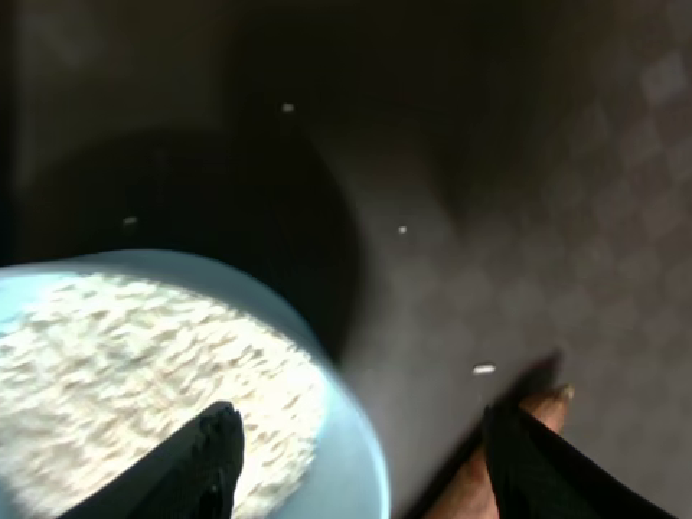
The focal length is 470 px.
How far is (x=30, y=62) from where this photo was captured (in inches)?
4.40

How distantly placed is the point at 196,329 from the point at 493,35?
109 millimetres

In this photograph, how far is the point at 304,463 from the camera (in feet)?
0.455

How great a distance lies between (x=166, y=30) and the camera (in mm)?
112

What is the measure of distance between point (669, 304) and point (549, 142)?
7.2cm

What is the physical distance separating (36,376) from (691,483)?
0.757ft

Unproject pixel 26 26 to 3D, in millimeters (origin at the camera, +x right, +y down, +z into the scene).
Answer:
(-74, -54, 109)

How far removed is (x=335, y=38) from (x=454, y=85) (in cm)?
3.3

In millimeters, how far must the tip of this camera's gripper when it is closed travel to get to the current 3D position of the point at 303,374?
39

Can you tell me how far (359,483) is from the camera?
4.73 inches

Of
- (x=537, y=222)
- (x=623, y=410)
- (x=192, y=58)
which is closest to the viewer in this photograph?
(x=192, y=58)

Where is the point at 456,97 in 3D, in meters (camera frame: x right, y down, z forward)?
(0.029, -0.043, 0.123)

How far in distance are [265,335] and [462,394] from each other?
2.74 inches

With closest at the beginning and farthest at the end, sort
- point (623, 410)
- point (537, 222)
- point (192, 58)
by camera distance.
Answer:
point (192, 58)
point (537, 222)
point (623, 410)

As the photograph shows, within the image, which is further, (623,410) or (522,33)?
(623,410)

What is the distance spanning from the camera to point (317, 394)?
13.4 cm

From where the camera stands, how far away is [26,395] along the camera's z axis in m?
0.127

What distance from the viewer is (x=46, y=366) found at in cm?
12.6

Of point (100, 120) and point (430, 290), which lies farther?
point (430, 290)

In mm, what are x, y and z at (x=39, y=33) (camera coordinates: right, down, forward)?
(-71, -52, 110)

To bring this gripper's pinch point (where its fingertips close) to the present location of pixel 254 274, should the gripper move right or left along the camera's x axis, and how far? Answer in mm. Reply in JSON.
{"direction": "left", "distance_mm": 28}

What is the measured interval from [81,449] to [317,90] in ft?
0.389

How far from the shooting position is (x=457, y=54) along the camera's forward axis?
11.9cm

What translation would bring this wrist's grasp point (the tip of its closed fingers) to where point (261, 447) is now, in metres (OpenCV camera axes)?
(-0.026, 0.021, 0.042)

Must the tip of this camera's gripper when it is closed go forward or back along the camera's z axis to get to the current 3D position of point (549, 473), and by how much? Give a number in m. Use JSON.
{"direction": "back", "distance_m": 0.029}

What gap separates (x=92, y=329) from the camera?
0.124 metres
